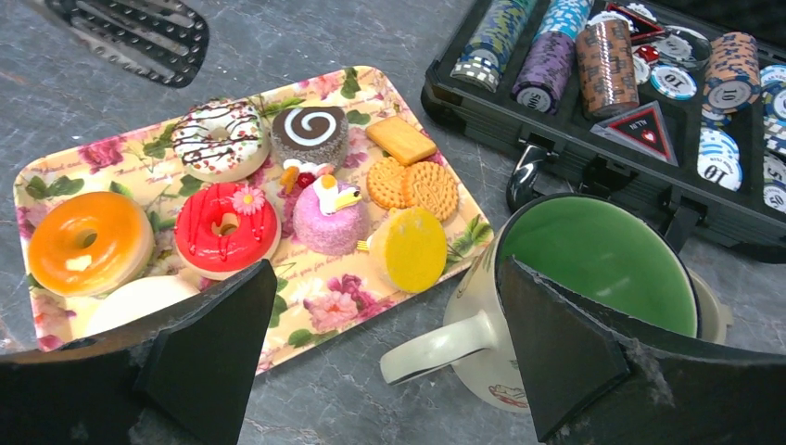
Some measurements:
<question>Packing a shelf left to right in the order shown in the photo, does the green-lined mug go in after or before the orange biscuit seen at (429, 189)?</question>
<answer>After</answer>
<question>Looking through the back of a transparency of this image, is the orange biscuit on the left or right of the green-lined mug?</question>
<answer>Right</answer>
